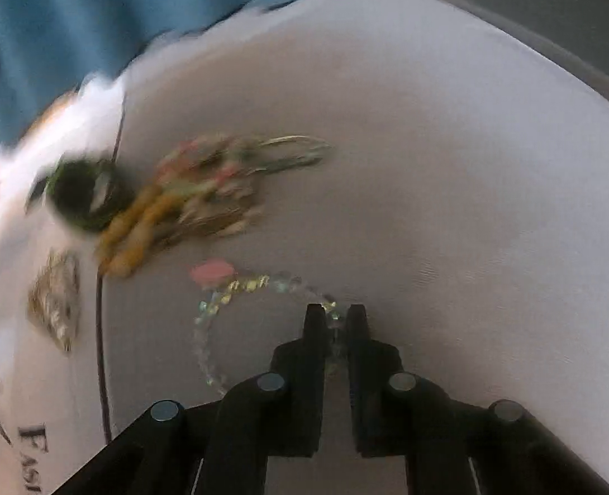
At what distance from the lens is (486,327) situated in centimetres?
11.4

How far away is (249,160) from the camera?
0.198 metres

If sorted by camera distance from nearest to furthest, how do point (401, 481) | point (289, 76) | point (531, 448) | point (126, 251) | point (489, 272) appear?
point (531, 448) → point (401, 481) → point (489, 272) → point (126, 251) → point (289, 76)

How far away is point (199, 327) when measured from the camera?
0.146 m

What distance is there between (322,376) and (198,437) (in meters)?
0.035

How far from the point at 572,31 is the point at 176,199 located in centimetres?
27.6

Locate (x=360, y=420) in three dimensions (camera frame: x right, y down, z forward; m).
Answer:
(0.012, 0.039, 0.069)

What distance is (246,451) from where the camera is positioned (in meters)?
0.057

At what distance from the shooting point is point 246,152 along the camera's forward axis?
20.3 centimetres

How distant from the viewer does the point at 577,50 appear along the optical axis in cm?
14.9

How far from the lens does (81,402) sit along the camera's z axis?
136 mm

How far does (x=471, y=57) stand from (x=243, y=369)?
24.5 centimetres

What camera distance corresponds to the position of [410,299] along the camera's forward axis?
0.425 ft

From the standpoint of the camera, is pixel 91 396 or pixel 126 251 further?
pixel 126 251

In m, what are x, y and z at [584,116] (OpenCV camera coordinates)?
(0.169, -0.077, 0.146)

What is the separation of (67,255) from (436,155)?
9.61 inches

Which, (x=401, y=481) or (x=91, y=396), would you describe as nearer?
(x=401, y=481)

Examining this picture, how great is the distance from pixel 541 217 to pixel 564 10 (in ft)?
0.522

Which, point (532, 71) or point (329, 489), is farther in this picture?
point (532, 71)

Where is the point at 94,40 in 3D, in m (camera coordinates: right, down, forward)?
(-0.240, -0.221, 0.277)

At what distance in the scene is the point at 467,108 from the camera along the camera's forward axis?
0.176 m

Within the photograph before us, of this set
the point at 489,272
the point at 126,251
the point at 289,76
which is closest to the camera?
the point at 489,272

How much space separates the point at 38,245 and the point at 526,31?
1.392 feet
